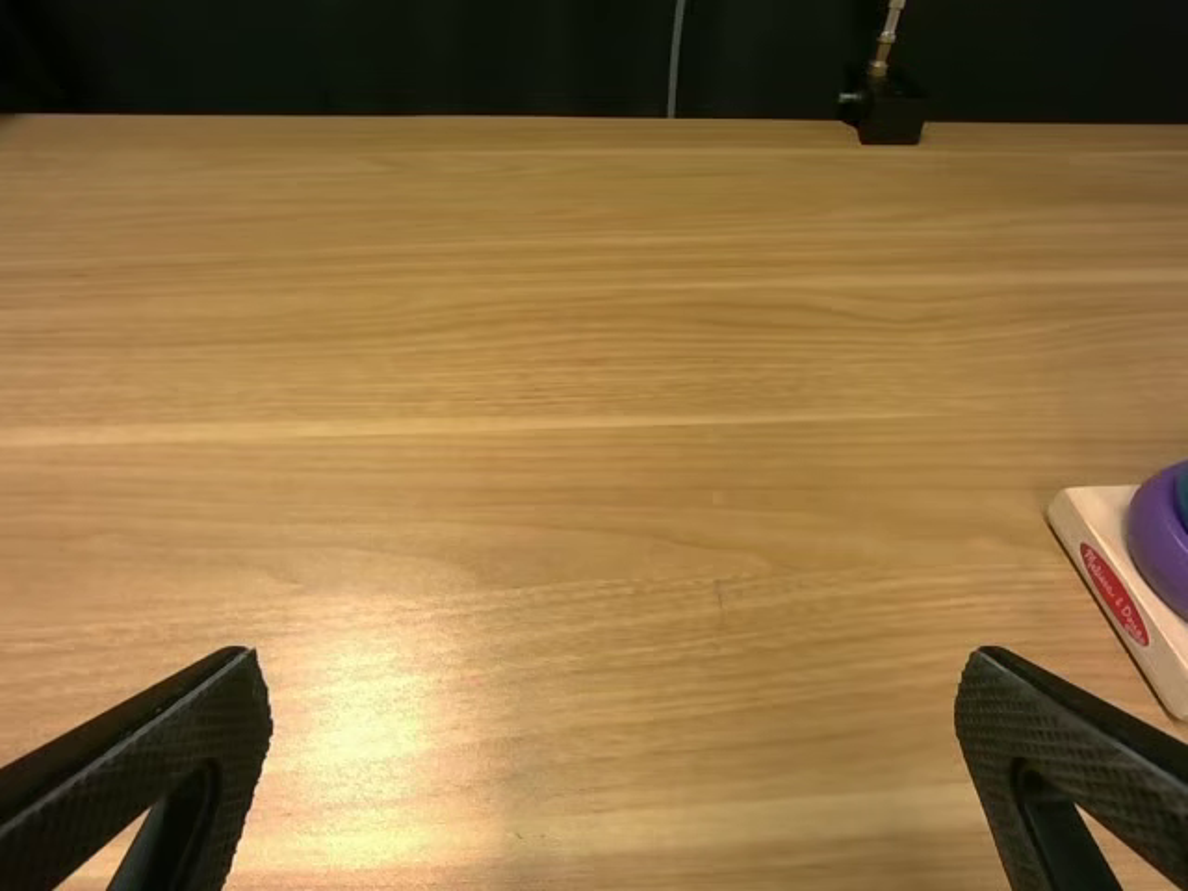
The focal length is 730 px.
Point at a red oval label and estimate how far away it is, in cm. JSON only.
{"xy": [1107, 583], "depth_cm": 24.6}
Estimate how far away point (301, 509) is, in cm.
26.9
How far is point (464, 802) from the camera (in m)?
0.197
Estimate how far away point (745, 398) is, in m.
0.326
